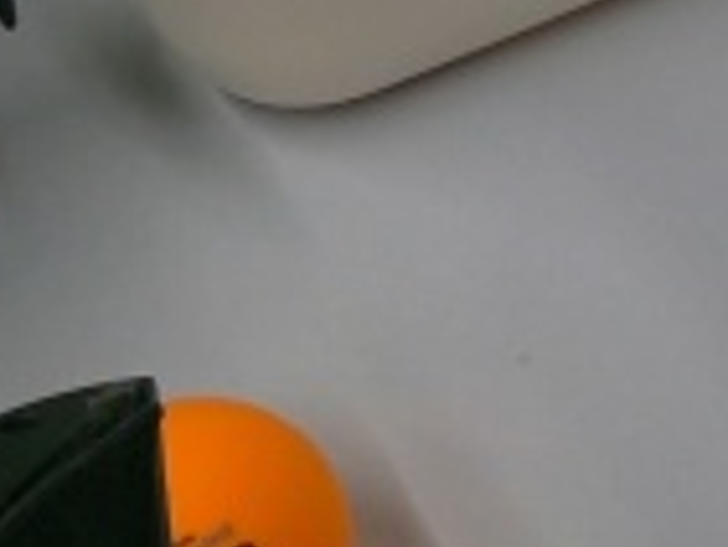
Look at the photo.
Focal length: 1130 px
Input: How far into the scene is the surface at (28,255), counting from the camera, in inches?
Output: 9.3 in
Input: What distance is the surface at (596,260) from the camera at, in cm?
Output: 20.2 cm
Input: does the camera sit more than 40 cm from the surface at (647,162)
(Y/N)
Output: N
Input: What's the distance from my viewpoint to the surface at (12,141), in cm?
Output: 25.8 cm
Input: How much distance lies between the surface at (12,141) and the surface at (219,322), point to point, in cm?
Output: 7.5 cm
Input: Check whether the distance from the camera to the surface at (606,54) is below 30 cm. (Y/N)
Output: Y
